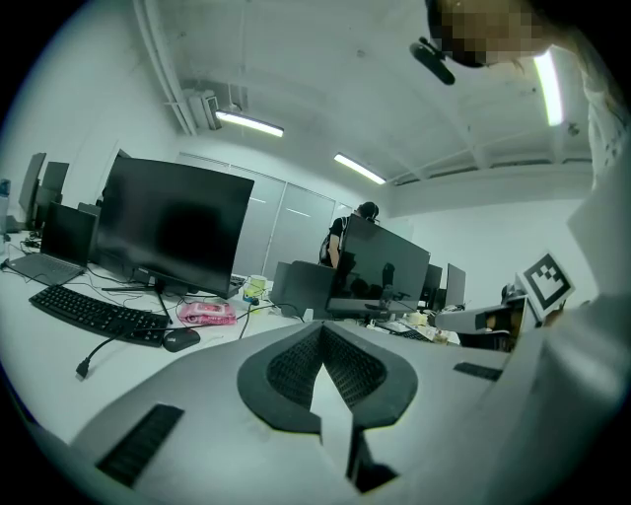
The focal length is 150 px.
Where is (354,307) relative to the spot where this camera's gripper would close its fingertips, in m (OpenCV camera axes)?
(0.135, 0.166, 0.443)

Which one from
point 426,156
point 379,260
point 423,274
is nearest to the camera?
point 379,260

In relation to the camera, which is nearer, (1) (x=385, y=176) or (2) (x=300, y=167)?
(2) (x=300, y=167)

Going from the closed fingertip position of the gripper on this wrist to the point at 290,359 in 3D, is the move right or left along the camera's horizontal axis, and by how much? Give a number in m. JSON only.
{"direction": "left", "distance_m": 0.023}

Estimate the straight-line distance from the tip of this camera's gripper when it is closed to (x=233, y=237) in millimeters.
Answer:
393

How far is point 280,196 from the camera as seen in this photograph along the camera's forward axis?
2821 millimetres

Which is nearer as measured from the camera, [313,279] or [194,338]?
[194,338]

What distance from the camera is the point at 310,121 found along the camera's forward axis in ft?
7.98

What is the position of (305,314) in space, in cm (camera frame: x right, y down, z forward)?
(-5.5, 27.3, 61.4)

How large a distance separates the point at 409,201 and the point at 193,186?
4278mm

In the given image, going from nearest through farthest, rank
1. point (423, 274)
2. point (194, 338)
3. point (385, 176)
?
point (194, 338) < point (423, 274) < point (385, 176)

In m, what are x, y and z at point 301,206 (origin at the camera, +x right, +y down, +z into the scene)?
(-0.345, -0.924, 3.001)

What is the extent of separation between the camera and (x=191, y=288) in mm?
475

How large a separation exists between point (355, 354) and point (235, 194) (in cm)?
46.5

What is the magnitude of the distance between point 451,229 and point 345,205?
91.61 inches

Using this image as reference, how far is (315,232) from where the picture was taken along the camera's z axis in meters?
3.16

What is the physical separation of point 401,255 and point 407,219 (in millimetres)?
3406

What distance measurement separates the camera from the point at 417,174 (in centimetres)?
304.4

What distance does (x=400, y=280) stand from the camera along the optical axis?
651mm

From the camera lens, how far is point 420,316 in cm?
80.4

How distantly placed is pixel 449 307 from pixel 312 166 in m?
3.34

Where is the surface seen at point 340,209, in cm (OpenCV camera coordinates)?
(52.5, -96.2, 334.8)

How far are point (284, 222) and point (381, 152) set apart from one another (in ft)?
8.58

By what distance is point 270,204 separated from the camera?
2.76 metres

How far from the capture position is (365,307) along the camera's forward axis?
576mm

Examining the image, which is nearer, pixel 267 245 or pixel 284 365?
pixel 284 365

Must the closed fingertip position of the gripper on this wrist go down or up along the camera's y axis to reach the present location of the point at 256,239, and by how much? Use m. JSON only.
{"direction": "up", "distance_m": 0.281}
